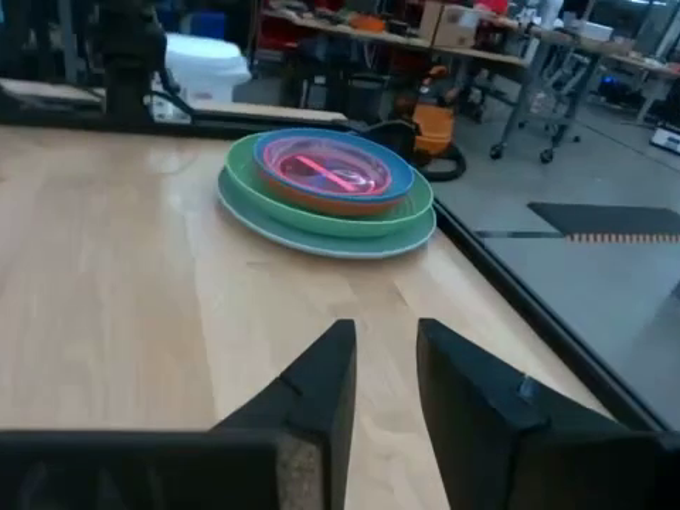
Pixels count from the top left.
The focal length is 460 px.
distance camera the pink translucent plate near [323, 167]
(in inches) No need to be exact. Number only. 22
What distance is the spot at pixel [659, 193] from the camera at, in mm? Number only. 3717
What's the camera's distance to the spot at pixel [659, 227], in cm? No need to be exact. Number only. 309
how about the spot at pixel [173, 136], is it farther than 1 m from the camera no
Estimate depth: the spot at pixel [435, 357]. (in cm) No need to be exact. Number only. 9
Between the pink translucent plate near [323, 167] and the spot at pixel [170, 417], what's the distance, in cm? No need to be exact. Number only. 36
